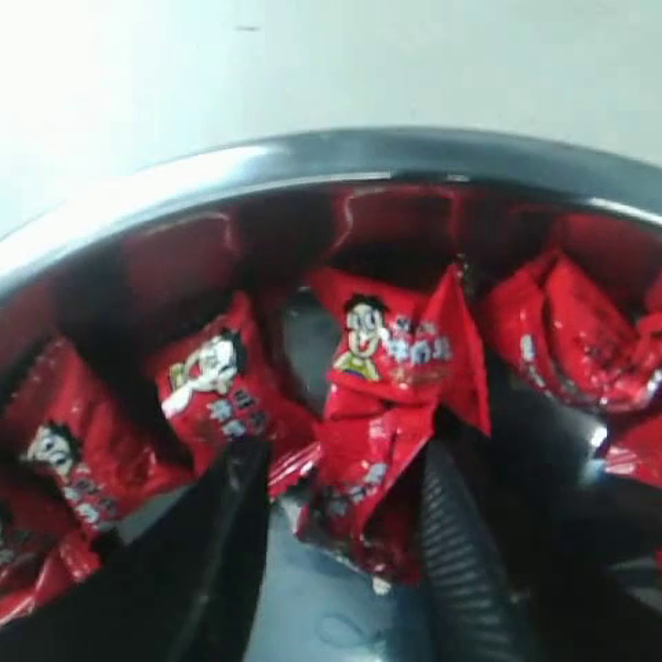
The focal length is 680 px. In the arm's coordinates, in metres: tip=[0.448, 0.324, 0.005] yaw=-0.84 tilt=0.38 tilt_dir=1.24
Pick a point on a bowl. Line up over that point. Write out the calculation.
Bowl: at (327, 156)
Spot straight below the gripper: (347, 481)
Gap right in the image ≈ 0.001 m
Gap up in the image ≈ 0.053 m
Image right, in the arm's axes = (cos(yaw), sin(yaw)) = (cos(-0.84), sin(-0.84)) = (0.667, -0.745)
Image up, in the arm's axes = (-sin(yaw), cos(yaw)) = (0.745, 0.667)
Move = gap right × image right + gap up × image up = 0.001 × (0.667, -0.745) + 0.053 × (0.745, 0.667) = (0.040, 0.035) m
Goal = tip + move = (0.448, 0.324) + (0.040, 0.035) = (0.488, 0.359) m
Length of the move = √(0.040² + 0.035²) = 0.053 m
Lined up to begin with (within 0.02 m)? 0.053 ≥ 0.02, so no
